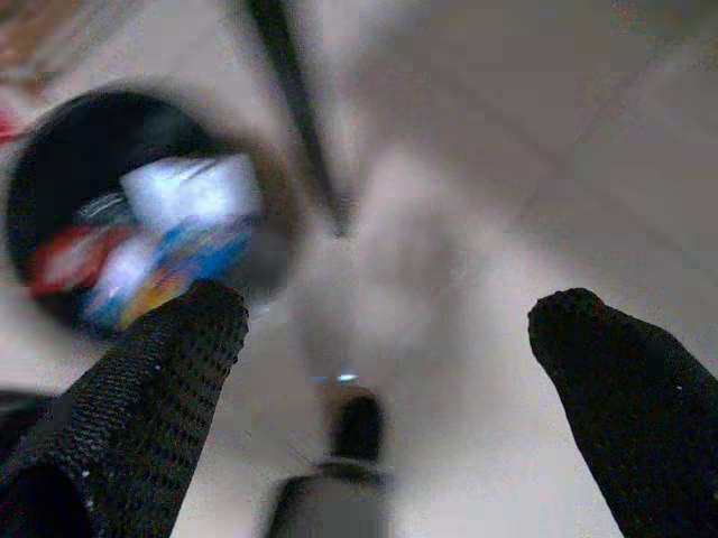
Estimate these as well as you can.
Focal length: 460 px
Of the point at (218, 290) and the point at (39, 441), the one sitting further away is the point at (218, 290).
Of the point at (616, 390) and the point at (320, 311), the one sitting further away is the point at (320, 311).
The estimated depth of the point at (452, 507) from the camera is 0.571 m.
